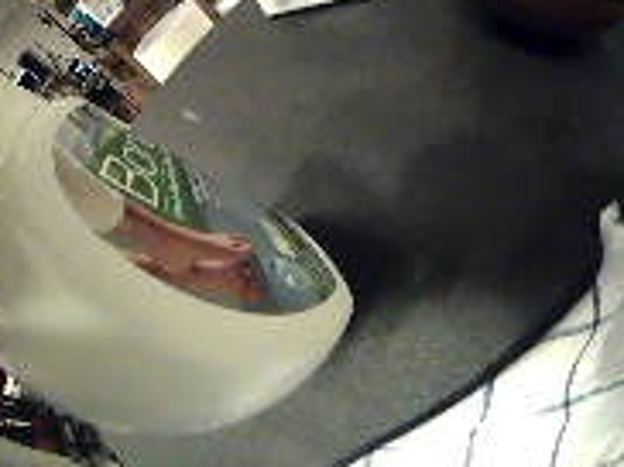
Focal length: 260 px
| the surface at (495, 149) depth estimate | 0.141 meters. |
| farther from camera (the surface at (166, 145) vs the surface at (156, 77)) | The surface at (156, 77). |
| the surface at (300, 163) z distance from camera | 0.197 meters. |
